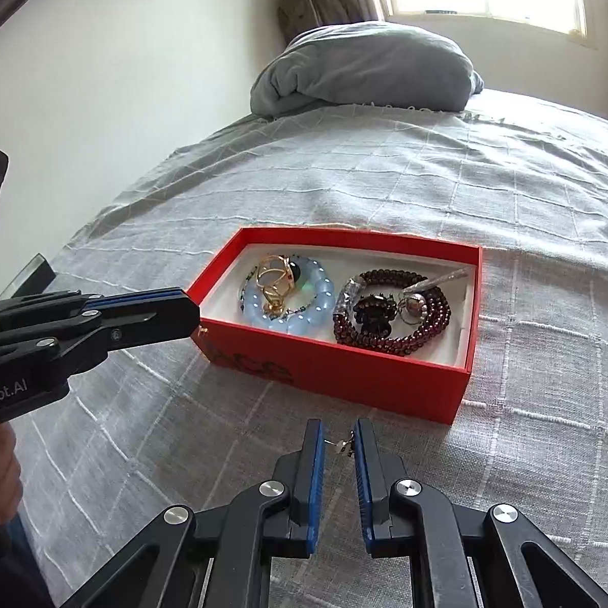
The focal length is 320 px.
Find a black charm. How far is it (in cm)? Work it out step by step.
Position in the image: (374, 310)
Edges: (371, 335), (377, 294)
Span in the image = √((377 − 371)² + (335 − 294)²) = 41 px
True span ≈ 2.3 cm
Distance from the camera = focal length × true span ÷ span in the image = 320 × 2.3 ÷ 41 = 18.0 cm
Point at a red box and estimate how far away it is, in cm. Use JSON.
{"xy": [408, 386], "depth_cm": 14.7}
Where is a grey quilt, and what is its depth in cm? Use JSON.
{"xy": [600, 416], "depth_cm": 14.5}
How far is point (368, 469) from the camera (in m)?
0.086
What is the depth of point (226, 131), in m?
0.739
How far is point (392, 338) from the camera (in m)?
0.156
